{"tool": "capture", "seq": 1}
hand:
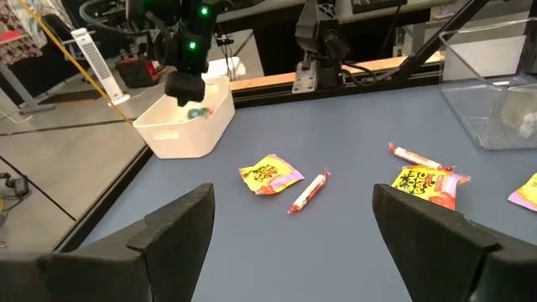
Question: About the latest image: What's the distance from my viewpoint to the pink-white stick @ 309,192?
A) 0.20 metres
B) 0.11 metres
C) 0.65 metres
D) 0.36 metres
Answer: D

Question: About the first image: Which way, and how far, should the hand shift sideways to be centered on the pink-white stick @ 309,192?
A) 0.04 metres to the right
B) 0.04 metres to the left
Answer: A

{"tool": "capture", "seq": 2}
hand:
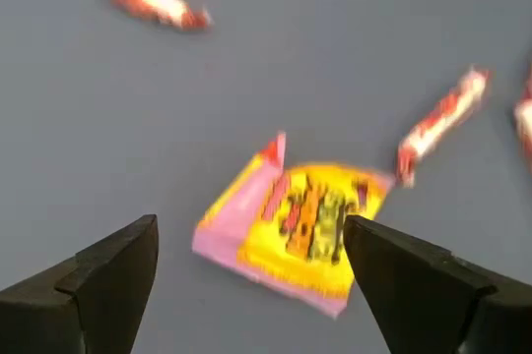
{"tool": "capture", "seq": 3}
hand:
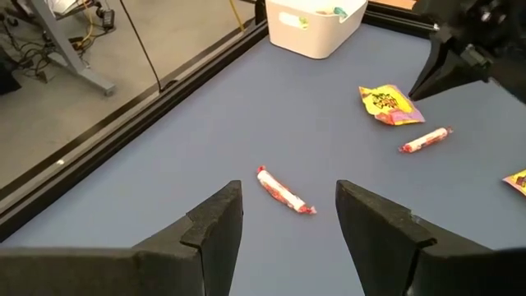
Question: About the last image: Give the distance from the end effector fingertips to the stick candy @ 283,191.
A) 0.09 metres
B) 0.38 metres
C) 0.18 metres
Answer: C

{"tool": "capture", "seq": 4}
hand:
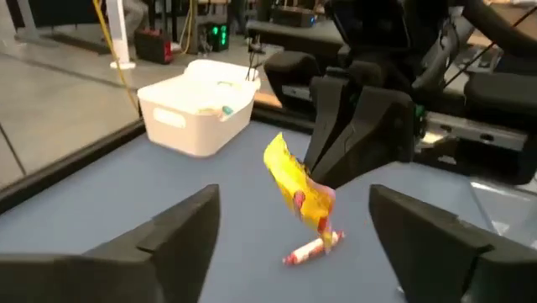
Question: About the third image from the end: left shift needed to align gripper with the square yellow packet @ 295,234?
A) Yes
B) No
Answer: B

